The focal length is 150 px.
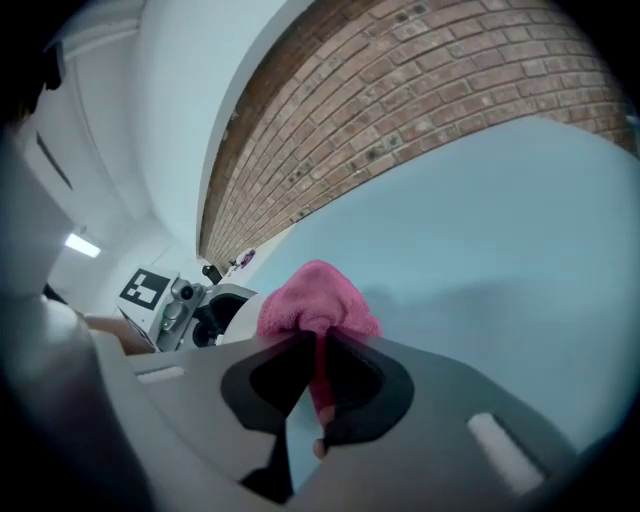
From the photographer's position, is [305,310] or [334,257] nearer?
[305,310]

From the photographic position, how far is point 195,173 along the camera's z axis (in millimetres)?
777

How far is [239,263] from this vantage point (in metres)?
1.12

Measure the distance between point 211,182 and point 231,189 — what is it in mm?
250

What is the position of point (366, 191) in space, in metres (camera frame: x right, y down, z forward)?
(0.150, -0.221, 0.495)

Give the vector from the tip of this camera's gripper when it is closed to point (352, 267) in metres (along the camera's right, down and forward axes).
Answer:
(0.056, -0.031, 0.145)

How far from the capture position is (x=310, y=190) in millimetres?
726

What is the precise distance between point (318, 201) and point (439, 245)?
2.195 ft

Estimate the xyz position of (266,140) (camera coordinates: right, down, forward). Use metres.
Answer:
(-0.273, -0.549, 0.599)

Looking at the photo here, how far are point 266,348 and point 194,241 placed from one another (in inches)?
107.81

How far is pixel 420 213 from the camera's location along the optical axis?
0.749ft

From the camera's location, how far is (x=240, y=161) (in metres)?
0.74

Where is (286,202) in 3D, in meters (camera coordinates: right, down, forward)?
(-0.216, -0.307, 0.846)

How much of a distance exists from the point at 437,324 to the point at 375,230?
20.8 centimetres

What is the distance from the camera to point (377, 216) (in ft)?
1.05

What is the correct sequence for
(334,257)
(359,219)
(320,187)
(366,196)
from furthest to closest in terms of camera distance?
(320,187), (366,196), (359,219), (334,257)

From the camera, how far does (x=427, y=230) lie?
19.3cm

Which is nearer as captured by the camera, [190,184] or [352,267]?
[352,267]

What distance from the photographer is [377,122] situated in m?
0.40

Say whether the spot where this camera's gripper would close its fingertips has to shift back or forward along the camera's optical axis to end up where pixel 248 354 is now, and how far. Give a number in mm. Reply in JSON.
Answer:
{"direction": "back", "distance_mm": 47}

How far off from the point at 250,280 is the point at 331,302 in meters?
0.64

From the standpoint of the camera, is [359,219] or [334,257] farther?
[359,219]

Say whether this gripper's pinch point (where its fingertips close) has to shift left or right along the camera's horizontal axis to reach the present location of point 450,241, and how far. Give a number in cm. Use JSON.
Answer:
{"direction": "right", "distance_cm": 16.3}

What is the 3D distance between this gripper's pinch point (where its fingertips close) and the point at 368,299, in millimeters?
101

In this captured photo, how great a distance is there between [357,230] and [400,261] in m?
0.16

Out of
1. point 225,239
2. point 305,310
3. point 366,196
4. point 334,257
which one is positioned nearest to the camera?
point 305,310

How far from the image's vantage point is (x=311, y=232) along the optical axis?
0.55 metres
